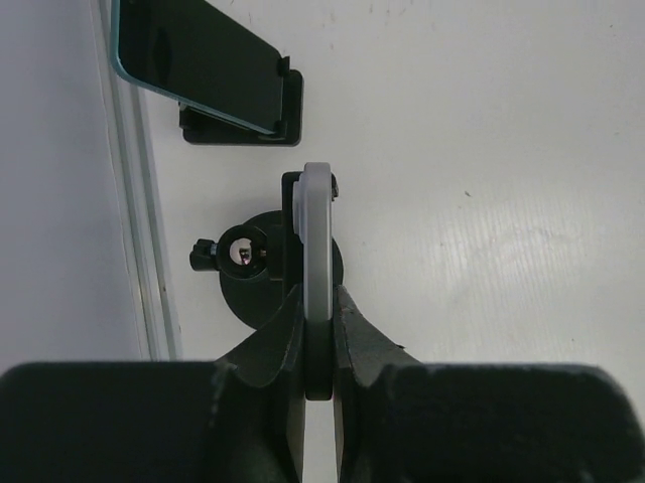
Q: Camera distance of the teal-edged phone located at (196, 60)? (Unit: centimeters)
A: Approx. 25.7cm
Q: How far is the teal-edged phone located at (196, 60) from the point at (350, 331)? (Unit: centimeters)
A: Approx. 23.3cm
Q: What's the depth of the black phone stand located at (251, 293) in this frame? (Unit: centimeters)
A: Approx. 36.0cm
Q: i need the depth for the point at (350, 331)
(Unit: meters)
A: Approx. 0.097m
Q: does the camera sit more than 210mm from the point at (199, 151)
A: Yep
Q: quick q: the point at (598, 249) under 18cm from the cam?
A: Nope
